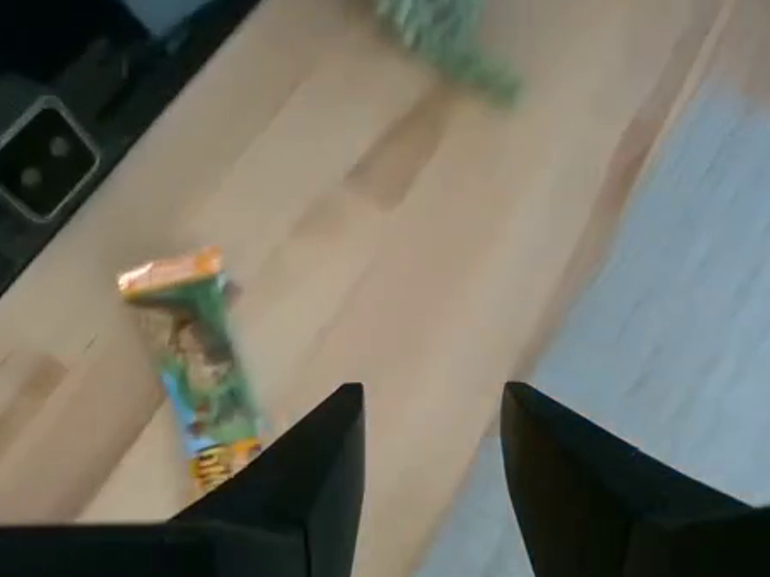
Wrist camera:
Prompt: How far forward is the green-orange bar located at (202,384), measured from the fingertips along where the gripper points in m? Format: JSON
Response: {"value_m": 0.103}

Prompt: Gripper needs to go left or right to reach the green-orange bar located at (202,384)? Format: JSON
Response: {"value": "left"}

